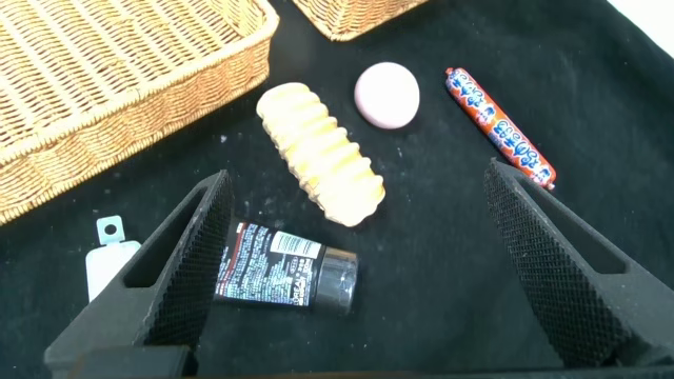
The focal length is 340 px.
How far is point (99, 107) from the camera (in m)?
0.224
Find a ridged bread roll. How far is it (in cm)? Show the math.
Position in the image: (329, 166)
Edges: (270, 90), (368, 215)
Apparent size = √((368 - 270)² + (215 - 90)²) = 159 px
True size ≈ 14.4 cm
Distance = focal length × true size / apparent size = 340 × 14.4 / 159 = 30.8 cm
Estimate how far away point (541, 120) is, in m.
0.434
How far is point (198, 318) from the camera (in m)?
0.088
